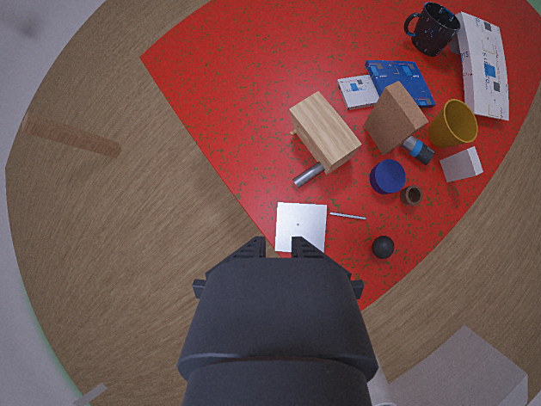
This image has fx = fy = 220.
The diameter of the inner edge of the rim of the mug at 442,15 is 0.08 m.
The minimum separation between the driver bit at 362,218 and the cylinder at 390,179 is 0.05 m.
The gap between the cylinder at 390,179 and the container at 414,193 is 0.01 m.
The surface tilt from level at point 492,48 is 24°.
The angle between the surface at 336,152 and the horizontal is 0°.
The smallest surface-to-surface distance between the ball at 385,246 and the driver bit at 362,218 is 0.04 m.
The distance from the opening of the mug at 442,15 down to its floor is 0.11 m.
